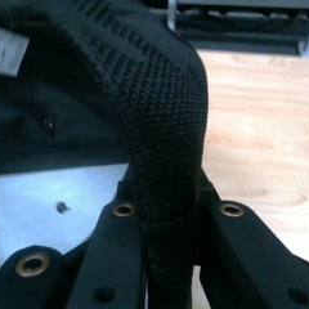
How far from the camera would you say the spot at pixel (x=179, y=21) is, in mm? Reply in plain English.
The spot at pixel (x=179, y=21) is at a depth of 1926 mm.

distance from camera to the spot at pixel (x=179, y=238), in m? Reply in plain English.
The distance from the camera to the spot at pixel (x=179, y=238) is 0.071 m.

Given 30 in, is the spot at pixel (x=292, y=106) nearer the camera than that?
Yes.

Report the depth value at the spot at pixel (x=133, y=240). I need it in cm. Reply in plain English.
The depth of the spot at pixel (x=133, y=240) is 6.6 cm.

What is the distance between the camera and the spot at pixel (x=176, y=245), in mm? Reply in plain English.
The estimated depth of the spot at pixel (x=176, y=245) from the camera is 71 mm.

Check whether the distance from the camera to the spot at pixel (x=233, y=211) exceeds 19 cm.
No.

